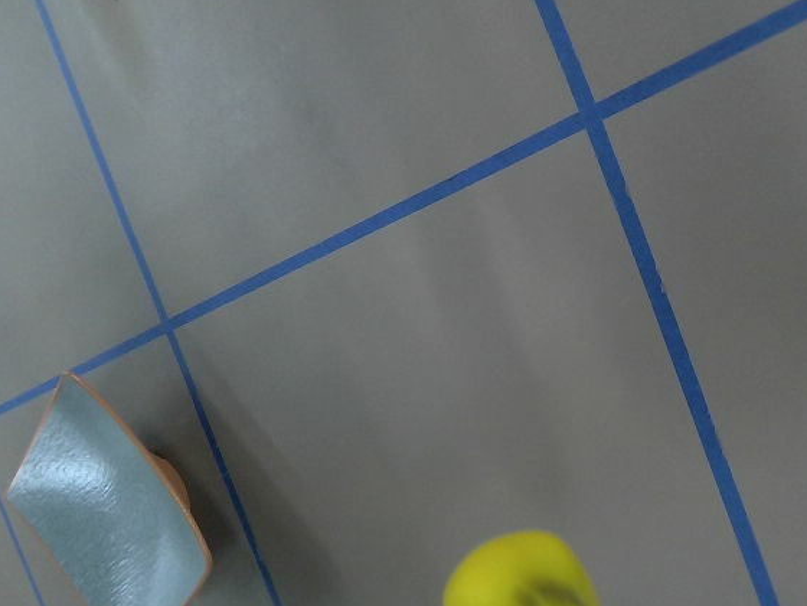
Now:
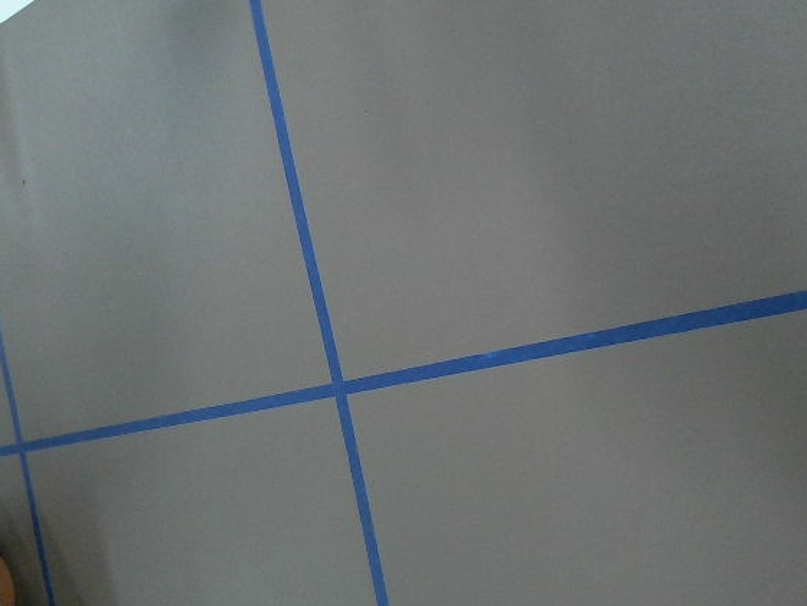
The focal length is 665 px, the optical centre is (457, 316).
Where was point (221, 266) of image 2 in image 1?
[393, 7]
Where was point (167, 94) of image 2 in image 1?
out of view
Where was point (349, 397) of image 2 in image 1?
[606, 122]
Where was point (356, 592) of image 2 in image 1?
[649, 378]
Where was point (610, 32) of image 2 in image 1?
out of view
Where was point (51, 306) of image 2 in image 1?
[174, 142]
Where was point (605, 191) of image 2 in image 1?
out of view
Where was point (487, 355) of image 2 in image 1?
out of view
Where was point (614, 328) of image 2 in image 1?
out of view
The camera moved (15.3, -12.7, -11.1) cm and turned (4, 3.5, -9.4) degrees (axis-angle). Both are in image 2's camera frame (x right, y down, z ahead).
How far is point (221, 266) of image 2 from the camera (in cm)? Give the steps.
Same point in image 1: (393, 7)
Lens distortion: small
Corrected for the turn = (393, 7) rotated by (-4, -3.5, 9.4) degrees = (401, 51)
Shift in y = 51 - 266 = -215 px
Pixels from centre = 51 - 316 = -265 px
Depth = (focal length * move down - pixels from centre * move ahead) / shift = (665 * (-12.7) - (-265) * (-11.1)) / (-215) = (-8445.5 - 2941.5) / (-215) = -11387 / (-215) = 53.0 cm
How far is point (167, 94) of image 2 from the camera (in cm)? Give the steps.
Same point in image 1: out of view, so can't triangulate
Depth ~ 54.2 cm
